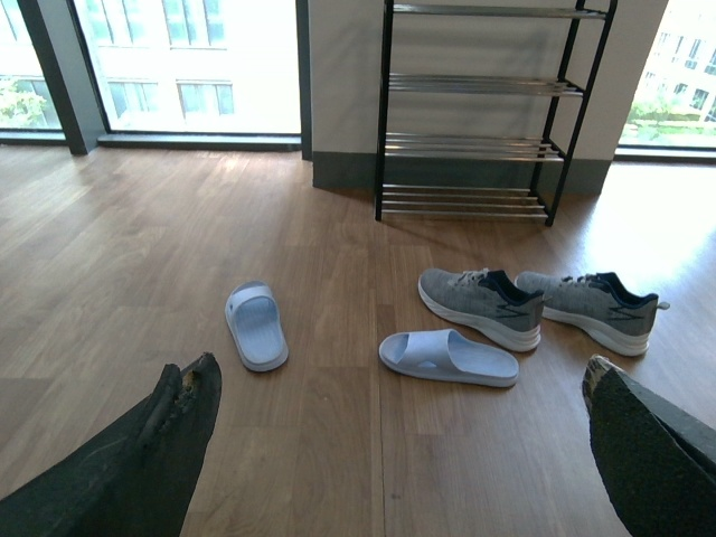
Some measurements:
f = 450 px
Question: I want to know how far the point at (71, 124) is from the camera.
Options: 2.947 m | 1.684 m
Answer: 1.684 m

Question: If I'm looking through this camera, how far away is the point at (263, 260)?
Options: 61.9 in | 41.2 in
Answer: 41.2 in

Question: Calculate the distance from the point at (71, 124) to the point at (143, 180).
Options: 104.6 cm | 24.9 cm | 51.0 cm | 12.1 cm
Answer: 51.0 cm

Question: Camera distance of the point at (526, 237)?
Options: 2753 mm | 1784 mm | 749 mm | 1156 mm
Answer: 1156 mm

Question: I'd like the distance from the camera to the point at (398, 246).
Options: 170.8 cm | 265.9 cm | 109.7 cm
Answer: 109.7 cm

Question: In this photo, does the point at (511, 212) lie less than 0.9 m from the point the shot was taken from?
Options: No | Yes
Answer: No

